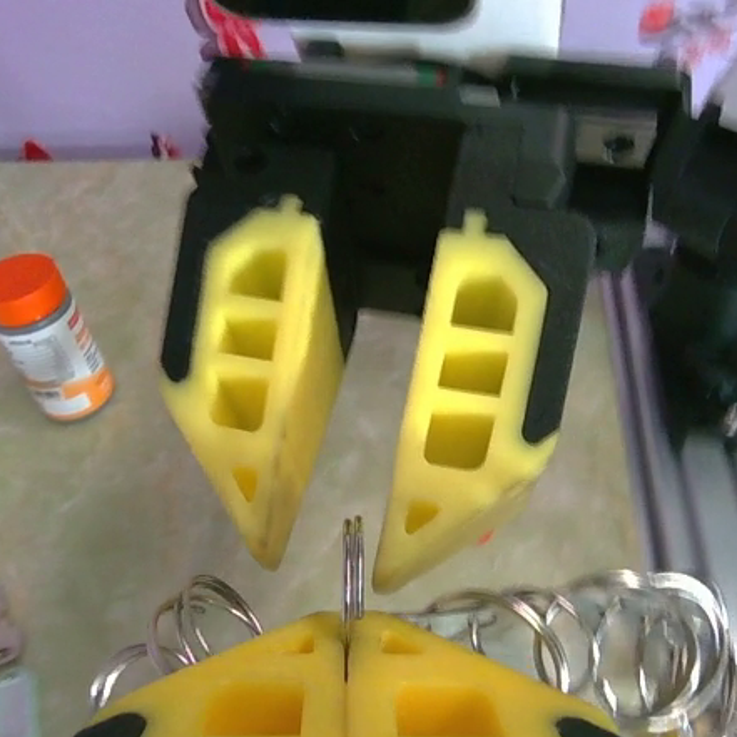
<question>Before approaching the pale green key tag, how far must I move horizontally and vertically to be lined up?
A: right 17.0 cm, down 21.9 cm
B: right 17.0 cm, up 21.9 cm
C: left 17.0 cm, up 21.9 cm
D: left 17.0 cm, down 21.9 cm</question>
<answer>D</answer>
<question>How far is the pale green key tag in front of your fingers, counting only the direction they point?
A: 50.6 cm
B: 26.8 cm
C: 14.2 cm
D: 95.5 cm</question>
<answer>C</answer>
